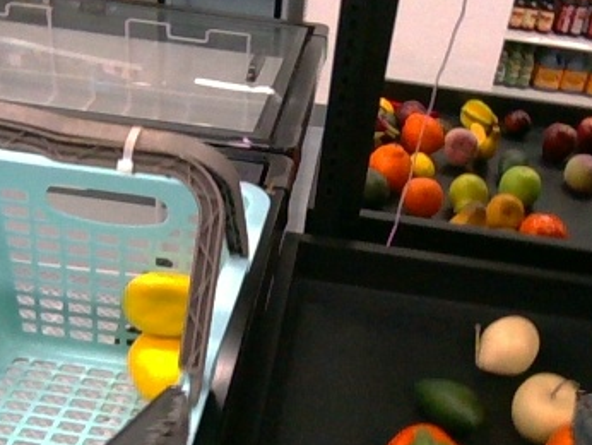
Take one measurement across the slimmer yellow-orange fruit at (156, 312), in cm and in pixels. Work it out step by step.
Real span: about 5.2 cm
Edges: (156, 272), (156, 336)
Span in pixels = 336 - 272 = 64 px
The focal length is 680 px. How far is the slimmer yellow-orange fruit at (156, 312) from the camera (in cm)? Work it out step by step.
Distance = focal length * real span / span in pixels = 680 * 5.2 / 64 = 55.2 cm
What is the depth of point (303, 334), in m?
0.95
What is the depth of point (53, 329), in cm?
63.3
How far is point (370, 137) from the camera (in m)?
0.99
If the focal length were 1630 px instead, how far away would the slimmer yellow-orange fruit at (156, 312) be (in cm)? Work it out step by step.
Distance = focal length * real span / span in pixels = 1630 * 5.2 / 64 = 132.4 cm
